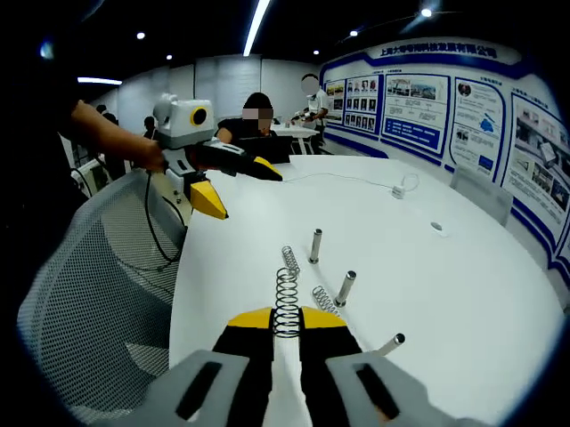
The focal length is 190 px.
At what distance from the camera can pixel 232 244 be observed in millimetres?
316

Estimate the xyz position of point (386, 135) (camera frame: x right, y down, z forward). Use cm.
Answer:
(152.6, -132.4, 242.8)

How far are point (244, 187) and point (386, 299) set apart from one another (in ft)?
1.503

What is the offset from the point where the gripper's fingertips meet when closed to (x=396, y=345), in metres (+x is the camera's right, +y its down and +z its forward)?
(0.095, 0.053, -0.004)

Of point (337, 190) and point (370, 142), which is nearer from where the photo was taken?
point (337, 190)

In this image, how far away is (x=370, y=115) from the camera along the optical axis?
102.83 inches

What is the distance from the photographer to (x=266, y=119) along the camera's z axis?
1.083 meters

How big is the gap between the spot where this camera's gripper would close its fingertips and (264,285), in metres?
0.130

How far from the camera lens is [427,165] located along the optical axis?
1.818 meters

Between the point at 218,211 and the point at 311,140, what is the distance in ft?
8.551

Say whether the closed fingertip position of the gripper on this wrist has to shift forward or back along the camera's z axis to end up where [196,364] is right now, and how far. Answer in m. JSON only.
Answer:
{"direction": "back", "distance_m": 0.081}

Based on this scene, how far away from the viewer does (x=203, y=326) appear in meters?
0.182

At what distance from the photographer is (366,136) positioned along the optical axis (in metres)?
2.898

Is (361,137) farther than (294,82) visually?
No

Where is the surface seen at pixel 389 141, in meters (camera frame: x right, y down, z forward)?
(1.552, -1.203, 2.392)

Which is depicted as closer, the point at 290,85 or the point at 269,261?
the point at 269,261

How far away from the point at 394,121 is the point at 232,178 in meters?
2.698

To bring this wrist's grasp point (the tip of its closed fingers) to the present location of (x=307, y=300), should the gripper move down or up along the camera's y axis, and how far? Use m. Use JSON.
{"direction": "down", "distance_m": 0.043}

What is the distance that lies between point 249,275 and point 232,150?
0.591 feet

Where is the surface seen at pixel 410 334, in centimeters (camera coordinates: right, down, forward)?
(15.9, 14.8, 17.2)

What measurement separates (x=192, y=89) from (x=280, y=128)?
10.124ft

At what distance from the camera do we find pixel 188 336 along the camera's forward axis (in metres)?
0.166

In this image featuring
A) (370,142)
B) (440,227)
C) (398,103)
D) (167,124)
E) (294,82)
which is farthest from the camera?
(294,82)

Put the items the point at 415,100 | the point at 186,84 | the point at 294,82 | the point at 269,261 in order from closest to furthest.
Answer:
the point at 269,261 < the point at 415,100 < the point at 186,84 < the point at 294,82

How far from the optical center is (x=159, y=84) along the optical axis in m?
2.885

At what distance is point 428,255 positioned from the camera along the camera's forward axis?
0.299 meters

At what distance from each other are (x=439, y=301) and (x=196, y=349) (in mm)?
350
